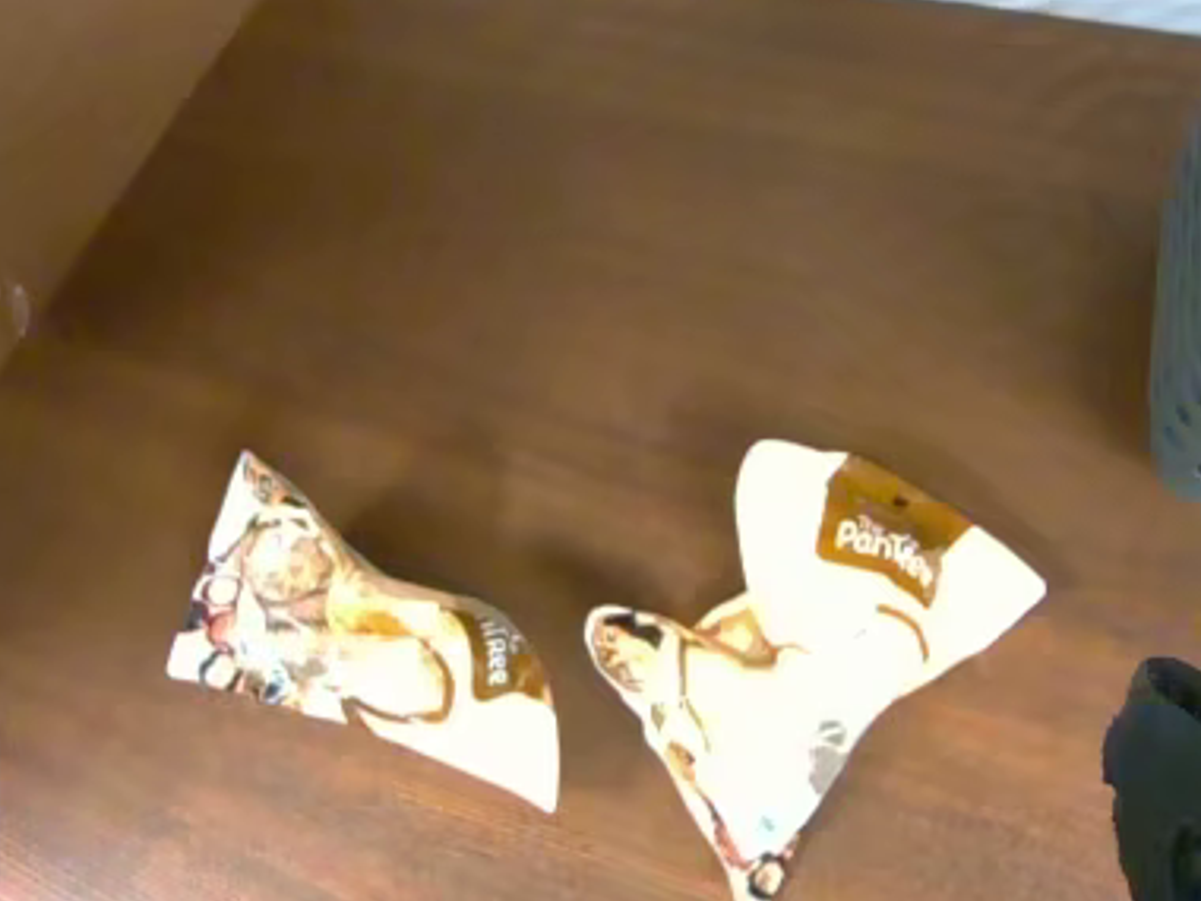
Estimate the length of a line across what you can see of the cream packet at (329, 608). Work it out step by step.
Physical size ~ 18.1 cm
Edges: (207, 565), (549, 687)
Size in the image = sqrt((549 - 207)**2 + (687 - 565)**2) = 363 px
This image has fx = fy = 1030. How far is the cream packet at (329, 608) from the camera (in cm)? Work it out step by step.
Distance = focal length * physical size / size in the image = 1030 * 18.1 / 363 = 51.4 cm
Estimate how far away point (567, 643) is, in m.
0.521
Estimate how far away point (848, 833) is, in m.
0.463
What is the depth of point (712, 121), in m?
0.686
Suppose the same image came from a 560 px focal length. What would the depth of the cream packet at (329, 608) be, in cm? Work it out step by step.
Distance = focal length * physical size / size in the image = 560 * 18.1 / 363 = 27.9 cm
